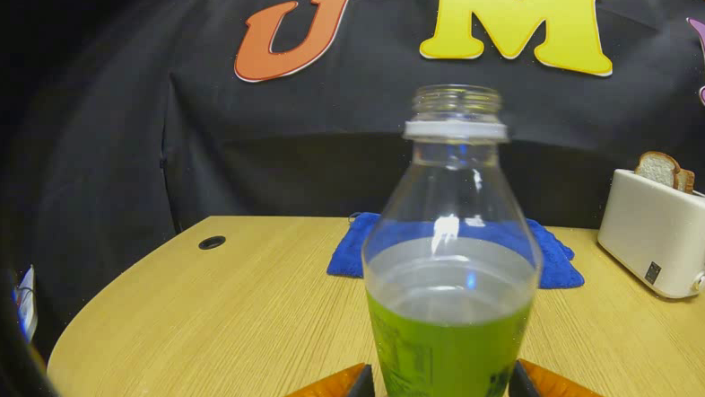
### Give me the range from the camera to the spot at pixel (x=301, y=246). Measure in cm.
42.9 cm

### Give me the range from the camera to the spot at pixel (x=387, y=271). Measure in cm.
7.9 cm

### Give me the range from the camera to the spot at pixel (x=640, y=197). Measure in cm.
22.8 cm

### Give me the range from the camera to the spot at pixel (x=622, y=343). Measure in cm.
13.3 cm

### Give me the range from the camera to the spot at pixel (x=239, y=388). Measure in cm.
16.6 cm

